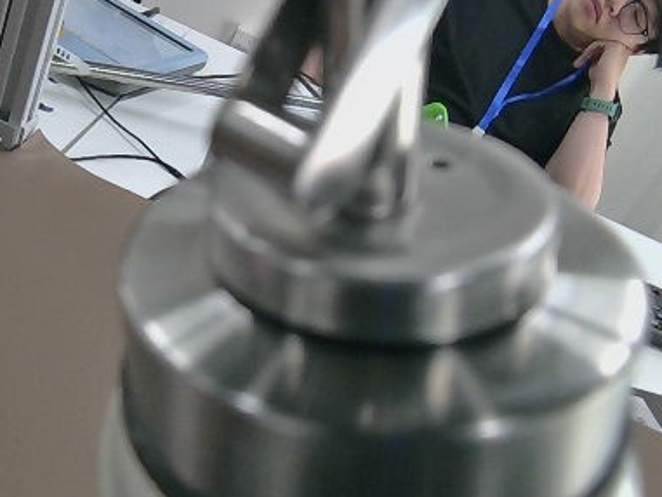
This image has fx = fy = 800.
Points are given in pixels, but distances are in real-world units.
Calculate the distance from the point at column 127, row 16 to the point at column 311, row 284. Answer: around 1063 millimetres
How far off is the point at column 456, row 456 from the point at column 148, row 400? Answer: around 59 millimetres
How far is it from the point at column 436, row 197 over to the point at column 231, row 489? Answer: around 70 millimetres
I'd like the distance from the camera to the point at column 436, row 197. Answer: around 166 millimetres
What's the camera depth reading for the point at column 456, row 456? Answer: around 145 millimetres
